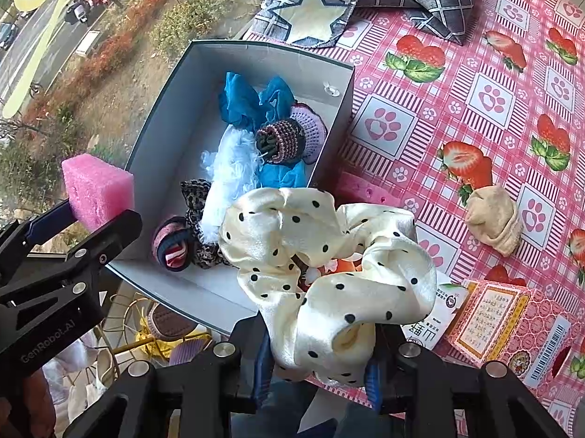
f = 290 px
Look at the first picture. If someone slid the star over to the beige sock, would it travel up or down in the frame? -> down
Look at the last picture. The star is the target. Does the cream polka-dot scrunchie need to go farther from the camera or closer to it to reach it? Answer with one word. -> farther
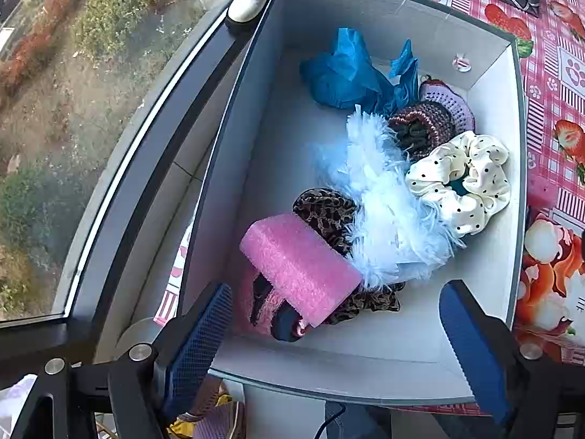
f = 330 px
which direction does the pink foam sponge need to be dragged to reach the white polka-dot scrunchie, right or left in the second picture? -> right
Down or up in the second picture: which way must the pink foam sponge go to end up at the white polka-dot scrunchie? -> up
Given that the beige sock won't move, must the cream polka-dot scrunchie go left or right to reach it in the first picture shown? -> right
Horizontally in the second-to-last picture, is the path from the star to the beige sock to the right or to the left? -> right
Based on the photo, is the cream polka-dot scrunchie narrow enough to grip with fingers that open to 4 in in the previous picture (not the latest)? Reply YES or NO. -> YES
